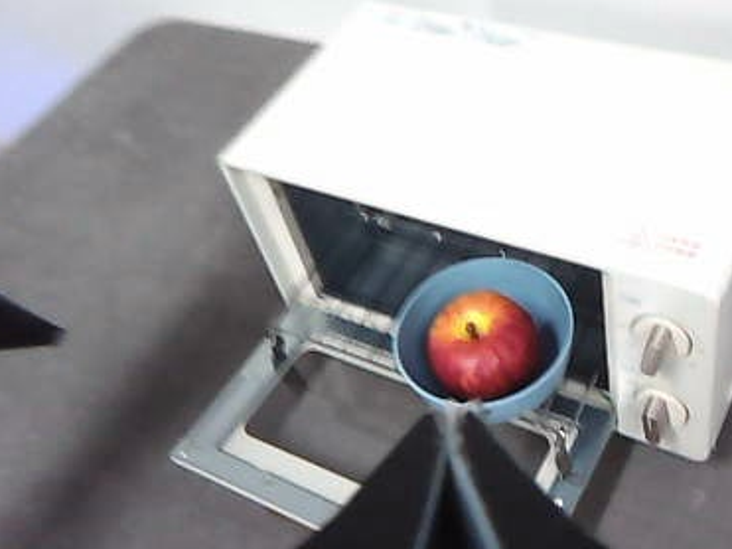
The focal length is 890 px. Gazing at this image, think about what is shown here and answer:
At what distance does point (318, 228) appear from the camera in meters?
0.697

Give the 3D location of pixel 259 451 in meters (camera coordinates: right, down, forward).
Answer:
(-0.082, 0.137, 0.704)

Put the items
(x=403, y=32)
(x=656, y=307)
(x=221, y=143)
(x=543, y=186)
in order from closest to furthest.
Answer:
(x=656, y=307), (x=543, y=186), (x=403, y=32), (x=221, y=143)

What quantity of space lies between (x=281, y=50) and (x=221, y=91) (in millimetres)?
93

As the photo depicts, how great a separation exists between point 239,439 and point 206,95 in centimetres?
47.8

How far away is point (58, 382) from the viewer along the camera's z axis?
801 millimetres

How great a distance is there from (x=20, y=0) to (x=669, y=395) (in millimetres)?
1082

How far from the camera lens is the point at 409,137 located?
60.5 centimetres

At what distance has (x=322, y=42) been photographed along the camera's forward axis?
41.91 inches

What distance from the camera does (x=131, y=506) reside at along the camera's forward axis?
70.3 cm

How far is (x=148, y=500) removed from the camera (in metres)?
0.702

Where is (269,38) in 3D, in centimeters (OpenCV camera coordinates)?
(-11.7, -28.9, 110.2)

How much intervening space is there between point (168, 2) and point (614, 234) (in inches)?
31.62

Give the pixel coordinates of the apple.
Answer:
(484, 340)

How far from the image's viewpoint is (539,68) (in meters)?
0.625

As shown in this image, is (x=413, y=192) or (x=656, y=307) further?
(x=413, y=192)

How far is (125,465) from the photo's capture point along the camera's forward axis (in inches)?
28.72

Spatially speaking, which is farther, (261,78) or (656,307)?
(261,78)
